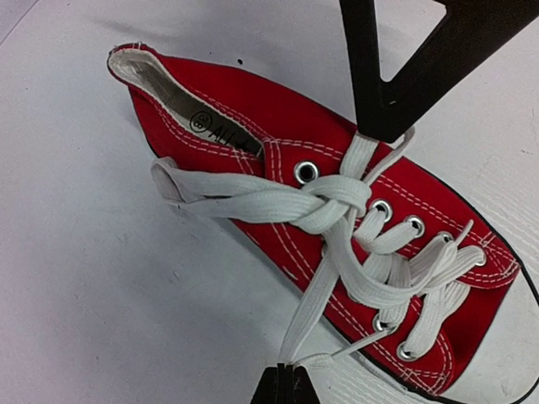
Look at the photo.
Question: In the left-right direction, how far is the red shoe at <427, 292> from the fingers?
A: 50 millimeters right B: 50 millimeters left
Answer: A

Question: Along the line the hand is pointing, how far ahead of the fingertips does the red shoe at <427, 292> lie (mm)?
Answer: 22 millimeters

